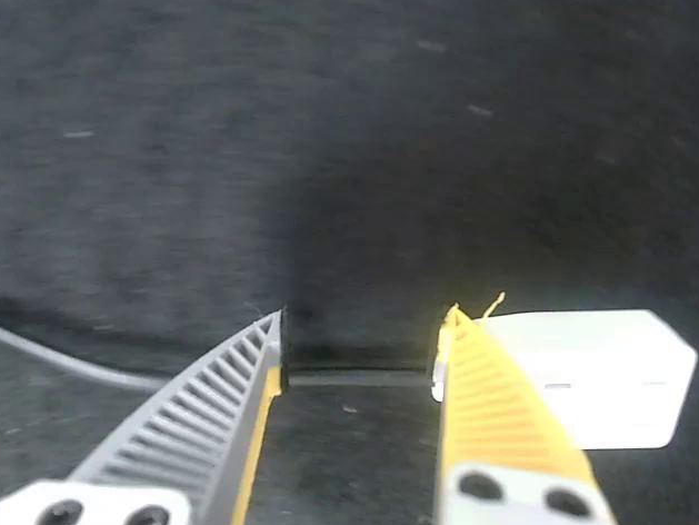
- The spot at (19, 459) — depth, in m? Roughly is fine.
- About 0.14 m.
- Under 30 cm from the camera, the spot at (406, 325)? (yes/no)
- Yes.
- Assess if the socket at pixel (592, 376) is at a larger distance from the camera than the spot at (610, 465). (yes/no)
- No.
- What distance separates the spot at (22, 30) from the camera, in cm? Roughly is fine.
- About 10 cm.
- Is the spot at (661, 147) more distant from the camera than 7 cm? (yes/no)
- Yes.
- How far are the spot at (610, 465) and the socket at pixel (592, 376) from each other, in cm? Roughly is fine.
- About 6 cm.
